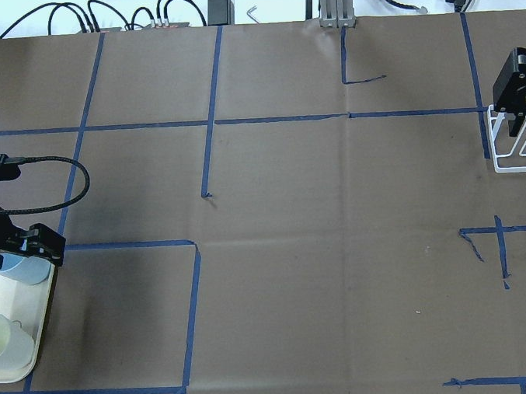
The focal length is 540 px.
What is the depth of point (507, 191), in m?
0.90
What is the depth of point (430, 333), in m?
0.81
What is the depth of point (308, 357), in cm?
80.4
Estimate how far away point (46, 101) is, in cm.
103.9
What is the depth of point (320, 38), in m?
1.06
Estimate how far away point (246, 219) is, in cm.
90.5
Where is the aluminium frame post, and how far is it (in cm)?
(336, 8), 102.9 cm
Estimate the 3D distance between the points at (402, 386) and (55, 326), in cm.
54.1
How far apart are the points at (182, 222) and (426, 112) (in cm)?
47.1
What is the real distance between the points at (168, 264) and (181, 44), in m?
0.48
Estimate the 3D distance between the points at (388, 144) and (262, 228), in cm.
26.6
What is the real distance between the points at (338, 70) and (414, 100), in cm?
16.0
